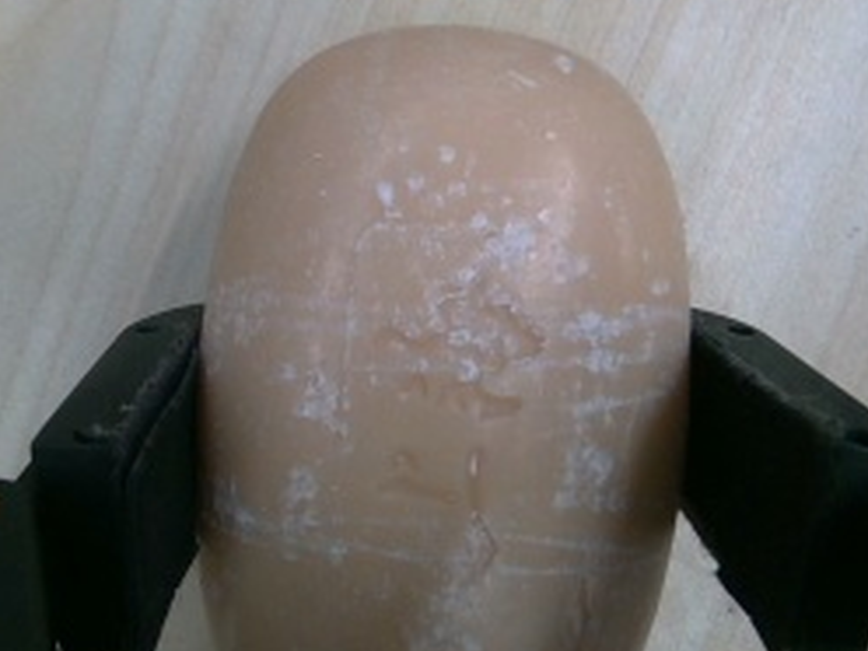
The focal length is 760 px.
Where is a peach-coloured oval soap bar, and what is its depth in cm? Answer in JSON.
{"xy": [446, 334], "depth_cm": 7.3}
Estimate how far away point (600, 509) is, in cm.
7.7
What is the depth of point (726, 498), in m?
0.082
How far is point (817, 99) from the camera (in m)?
0.121
